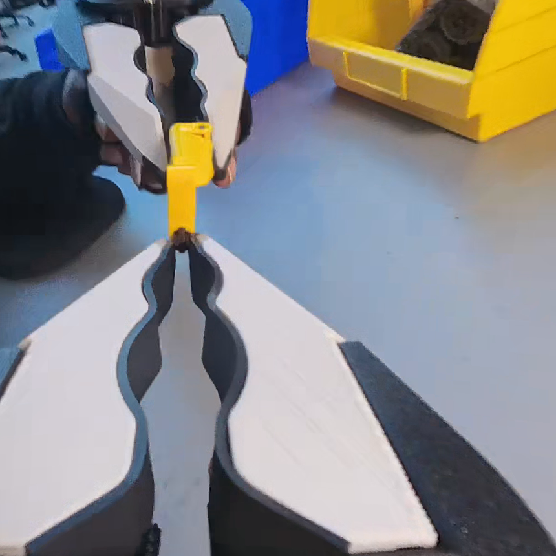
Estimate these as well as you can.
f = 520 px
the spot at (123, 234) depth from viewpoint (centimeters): 38.5
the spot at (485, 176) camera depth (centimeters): 36.7
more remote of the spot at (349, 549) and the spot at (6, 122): spot at (6, 122)
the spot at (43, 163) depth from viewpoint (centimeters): 36.1
